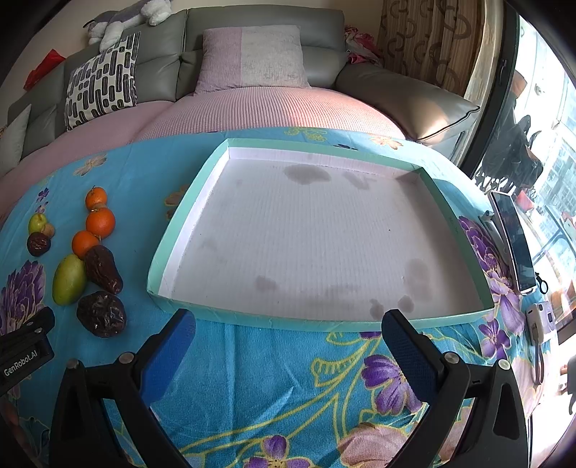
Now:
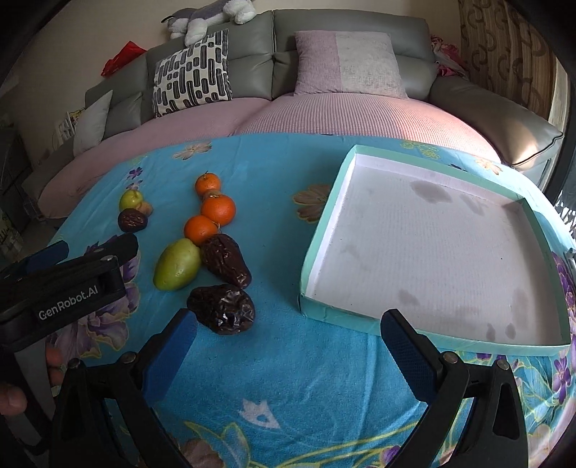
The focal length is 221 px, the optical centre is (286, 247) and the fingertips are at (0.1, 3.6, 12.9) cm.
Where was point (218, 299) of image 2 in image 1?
[91, 305]
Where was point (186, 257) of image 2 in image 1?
[72, 271]
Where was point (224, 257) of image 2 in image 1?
[98, 266]
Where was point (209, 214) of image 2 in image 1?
[91, 228]
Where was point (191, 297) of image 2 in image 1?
[79, 307]
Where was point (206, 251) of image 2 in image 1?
[85, 263]
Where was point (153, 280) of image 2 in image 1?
[53, 297]
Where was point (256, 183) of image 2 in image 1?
[138, 191]
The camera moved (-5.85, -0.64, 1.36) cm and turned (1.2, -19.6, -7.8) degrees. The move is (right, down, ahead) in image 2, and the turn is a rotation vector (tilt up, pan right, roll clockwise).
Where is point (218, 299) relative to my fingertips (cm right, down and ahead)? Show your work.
In image 1: (91, 305)
Lens distortion: too large to triangulate
Depth by eye ≈ 14.1 cm
Right of the camera ≈ -4.6 cm
Down from the camera ≈ 3.5 cm
Offset = (right, down, depth) - fingertips = (-4.6, 3.5, 14.1) - (0.1, 3.6, 12.9) = (-4.7, -0.1, 1.2) cm
Between the fingers? maybe
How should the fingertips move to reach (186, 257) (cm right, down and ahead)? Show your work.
In image 1: (72, 271)
Lens distortion: too large to triangulate
Depth by eye ≈ 17.5 cm
Right of the camera ≈ -8.6 cm
Down from the camera ≈ 0.8 cm
Offset = (right, down, depth) - fingertips = (-8.6, 0.8, 17.5) - (0.1, 3.6, 12.9) = (-8.7, -2.8, 4.6) cm
Between the fingers? no
